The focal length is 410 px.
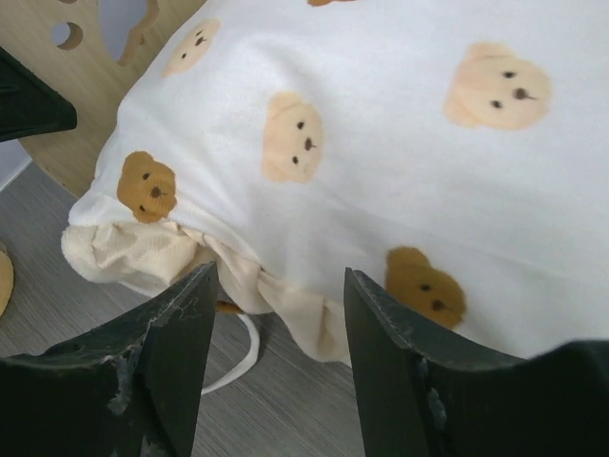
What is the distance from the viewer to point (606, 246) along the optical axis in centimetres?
12.4

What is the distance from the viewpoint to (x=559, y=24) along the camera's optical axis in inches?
5.88

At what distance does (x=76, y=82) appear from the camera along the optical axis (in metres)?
0.221

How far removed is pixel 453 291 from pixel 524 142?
0.055 metres

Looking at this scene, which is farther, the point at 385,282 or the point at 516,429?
the point at 385,282

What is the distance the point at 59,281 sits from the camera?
1.273 feet

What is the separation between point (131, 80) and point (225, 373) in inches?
8.80

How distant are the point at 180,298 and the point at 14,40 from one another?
0.172 meters

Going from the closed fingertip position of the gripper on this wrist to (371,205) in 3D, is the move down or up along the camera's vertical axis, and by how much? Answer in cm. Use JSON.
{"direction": "up", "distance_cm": 2.6}

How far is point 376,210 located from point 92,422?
11.4 centimetres

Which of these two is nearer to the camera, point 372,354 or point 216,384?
point 372,354

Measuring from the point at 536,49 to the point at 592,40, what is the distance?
18mm

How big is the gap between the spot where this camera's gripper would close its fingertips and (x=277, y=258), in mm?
25

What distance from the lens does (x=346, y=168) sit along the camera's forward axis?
156 mm

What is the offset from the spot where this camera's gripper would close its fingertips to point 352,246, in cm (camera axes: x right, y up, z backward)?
(2.7, 1.1, -0.6)

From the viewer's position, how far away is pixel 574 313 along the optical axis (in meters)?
0.126

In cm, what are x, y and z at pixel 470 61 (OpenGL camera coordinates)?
(6.0, 6.1, -15.1)

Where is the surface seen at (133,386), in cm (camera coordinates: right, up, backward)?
(-2.9, -2.7, -6.8)

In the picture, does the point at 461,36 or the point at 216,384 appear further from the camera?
the point at 216,384

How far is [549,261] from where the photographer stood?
0.128m

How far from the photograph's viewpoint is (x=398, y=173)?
0.487 feet

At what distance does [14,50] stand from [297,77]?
0.140m

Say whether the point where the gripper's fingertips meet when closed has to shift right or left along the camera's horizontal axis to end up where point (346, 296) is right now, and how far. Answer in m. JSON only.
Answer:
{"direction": "right", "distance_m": 0.024}

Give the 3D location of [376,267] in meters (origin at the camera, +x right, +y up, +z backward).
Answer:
(0.026, -0.014, -0.151)

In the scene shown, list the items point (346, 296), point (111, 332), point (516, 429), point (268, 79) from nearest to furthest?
point (516, 429), point (111, 332), point (346, 296), point (268, 79)

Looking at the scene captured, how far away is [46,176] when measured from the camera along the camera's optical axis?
1.484ft

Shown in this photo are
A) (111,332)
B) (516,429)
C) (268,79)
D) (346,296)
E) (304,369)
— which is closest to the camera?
(516,429)
